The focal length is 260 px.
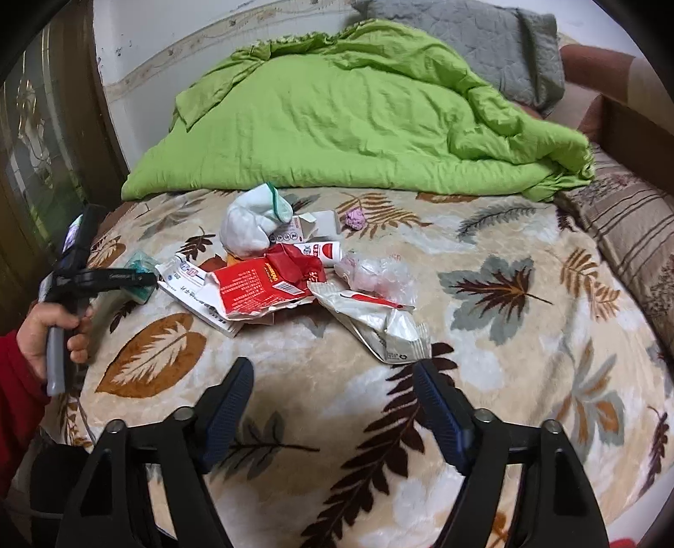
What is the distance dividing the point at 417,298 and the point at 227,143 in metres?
0.537

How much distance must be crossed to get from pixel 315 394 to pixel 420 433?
91 millimetres

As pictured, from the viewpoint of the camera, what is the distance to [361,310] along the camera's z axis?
214mm

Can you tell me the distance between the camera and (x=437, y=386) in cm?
9.5

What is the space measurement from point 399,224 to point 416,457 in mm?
281

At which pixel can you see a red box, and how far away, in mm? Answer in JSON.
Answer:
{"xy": [261, 287], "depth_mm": 250}

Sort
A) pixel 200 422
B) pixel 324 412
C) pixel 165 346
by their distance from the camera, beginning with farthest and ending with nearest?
pixel 165 346 → pixel 324 412 → pixel 200 422

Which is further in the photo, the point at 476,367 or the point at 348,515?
the point at 476,367

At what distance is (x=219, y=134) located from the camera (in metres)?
0.521

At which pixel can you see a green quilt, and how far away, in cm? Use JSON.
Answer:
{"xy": [338, 121], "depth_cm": 50.6}

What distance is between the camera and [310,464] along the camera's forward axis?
0.501 feet

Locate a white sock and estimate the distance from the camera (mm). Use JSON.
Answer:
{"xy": [253, 224], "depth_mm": 264}

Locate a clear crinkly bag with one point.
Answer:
[376, 275]

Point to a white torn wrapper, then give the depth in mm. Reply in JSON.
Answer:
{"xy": [376, 326], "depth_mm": 211}

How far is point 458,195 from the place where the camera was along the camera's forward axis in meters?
0.448

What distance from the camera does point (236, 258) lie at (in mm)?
284

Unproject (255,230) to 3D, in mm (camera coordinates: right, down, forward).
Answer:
(-86, -47, 264)

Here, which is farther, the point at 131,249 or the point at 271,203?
the point at 131,249

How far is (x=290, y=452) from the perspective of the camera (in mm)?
161

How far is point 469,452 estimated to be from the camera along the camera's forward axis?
0.197 ft

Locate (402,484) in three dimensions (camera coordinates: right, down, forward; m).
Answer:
(0.047, 0.145, 0.134)

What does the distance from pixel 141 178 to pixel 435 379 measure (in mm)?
832
